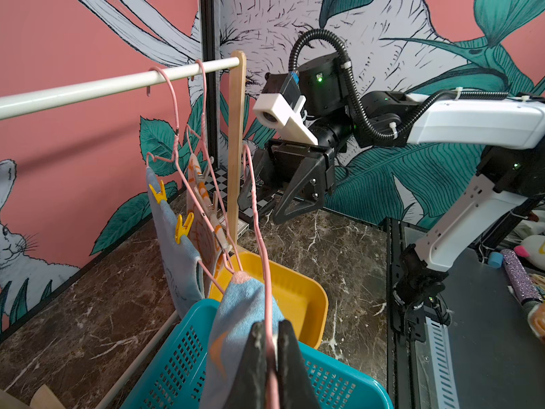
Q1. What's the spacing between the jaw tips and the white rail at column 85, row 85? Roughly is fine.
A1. Looks like 25 centimetres.

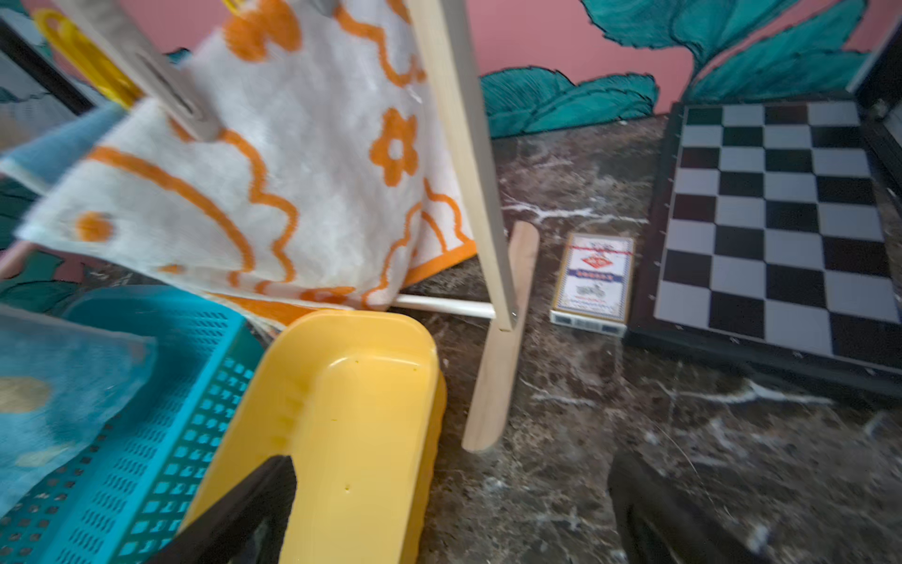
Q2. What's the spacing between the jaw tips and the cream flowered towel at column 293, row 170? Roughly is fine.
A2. Looks like 17 centimetres.

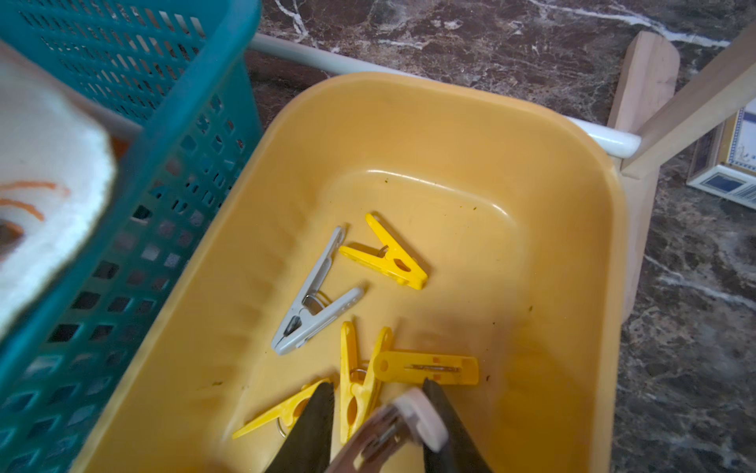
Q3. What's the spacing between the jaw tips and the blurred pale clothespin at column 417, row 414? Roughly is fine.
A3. Looks like 2 centimetres.

